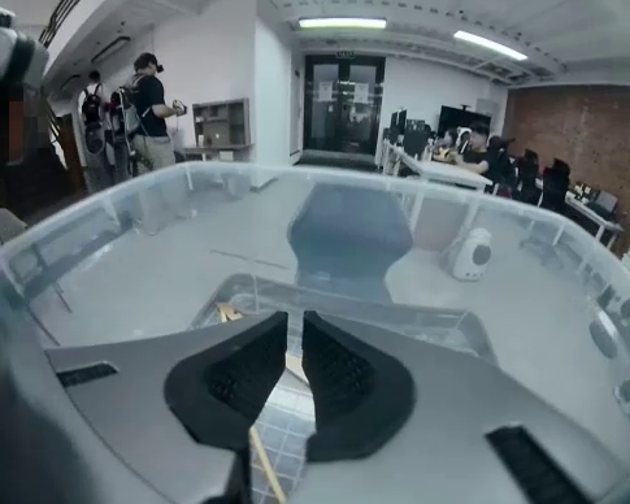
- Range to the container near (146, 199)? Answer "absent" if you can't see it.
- ~0.20 meters
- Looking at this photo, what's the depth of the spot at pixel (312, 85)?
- ~3.46 meters
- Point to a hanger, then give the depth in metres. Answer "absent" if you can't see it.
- absent
